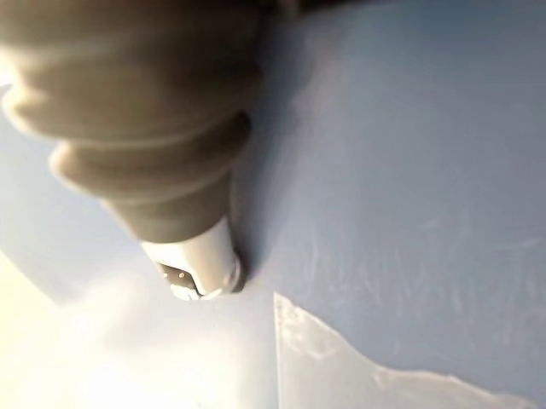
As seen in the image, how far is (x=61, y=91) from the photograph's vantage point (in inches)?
5.06

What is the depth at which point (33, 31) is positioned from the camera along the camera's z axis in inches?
4.26

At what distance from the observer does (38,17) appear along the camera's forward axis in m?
0.11

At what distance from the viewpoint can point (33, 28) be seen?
0.11m

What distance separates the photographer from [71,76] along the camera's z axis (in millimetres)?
124

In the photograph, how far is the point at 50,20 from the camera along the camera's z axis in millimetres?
107

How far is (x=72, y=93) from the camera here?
0.424ft

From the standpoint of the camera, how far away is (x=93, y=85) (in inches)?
5.04
